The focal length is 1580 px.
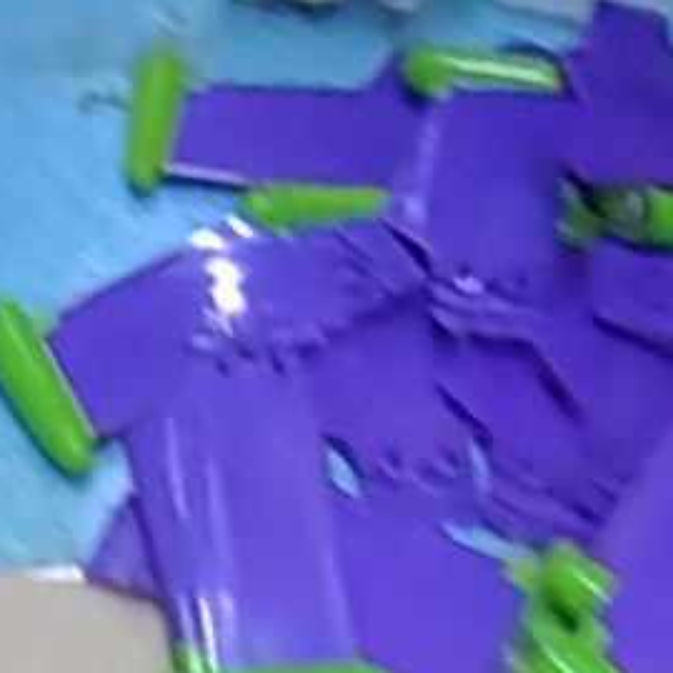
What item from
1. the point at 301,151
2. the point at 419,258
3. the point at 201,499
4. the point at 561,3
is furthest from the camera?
the point at 561,3

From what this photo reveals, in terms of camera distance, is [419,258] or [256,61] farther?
[256,61]

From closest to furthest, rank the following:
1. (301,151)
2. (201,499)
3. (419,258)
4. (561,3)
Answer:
(201,499) < (419,258) < (301,151) < (561,3)

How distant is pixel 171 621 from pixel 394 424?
6.2cm

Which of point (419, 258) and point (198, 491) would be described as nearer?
point (198, 491)

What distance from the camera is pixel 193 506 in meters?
0.299

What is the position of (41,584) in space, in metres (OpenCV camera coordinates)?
(-0.055, 0.046, 0.291)

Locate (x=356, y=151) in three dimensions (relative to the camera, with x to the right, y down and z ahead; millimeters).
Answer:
(5, -44, 374)

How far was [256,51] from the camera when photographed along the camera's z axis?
39.8cm

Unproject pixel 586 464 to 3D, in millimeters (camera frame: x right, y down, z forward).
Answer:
(48, 25, 316)

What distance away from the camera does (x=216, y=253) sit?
0.345 meters

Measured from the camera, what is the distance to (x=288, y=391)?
315 mm

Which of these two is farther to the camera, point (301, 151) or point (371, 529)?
point (301, 151)

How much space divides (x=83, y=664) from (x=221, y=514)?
39mm

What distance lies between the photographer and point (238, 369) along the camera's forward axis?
31.7 cm

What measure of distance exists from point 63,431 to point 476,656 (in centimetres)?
9.0

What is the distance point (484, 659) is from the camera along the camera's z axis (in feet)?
0.943

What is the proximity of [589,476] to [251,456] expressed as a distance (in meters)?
0.066

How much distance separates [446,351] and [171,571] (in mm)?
78

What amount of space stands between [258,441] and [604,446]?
0.222ft

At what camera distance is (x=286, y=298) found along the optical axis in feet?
1.097

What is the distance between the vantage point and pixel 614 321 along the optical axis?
0.333 meters

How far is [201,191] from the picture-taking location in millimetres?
364
